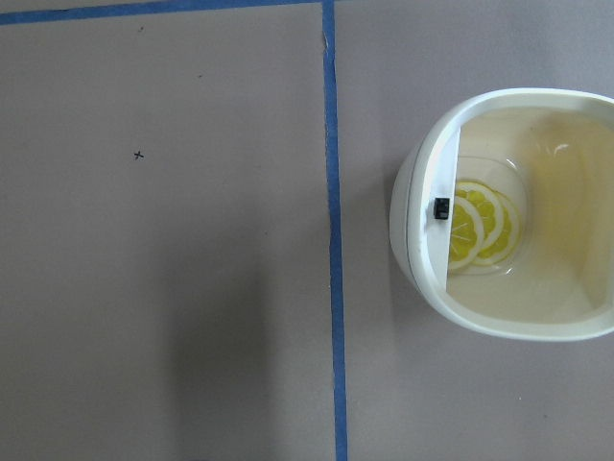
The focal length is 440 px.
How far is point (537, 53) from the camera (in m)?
0.364
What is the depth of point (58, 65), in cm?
38.5
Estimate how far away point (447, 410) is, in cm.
37.6
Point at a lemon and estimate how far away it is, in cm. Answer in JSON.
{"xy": [467, 228], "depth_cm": 36.3}
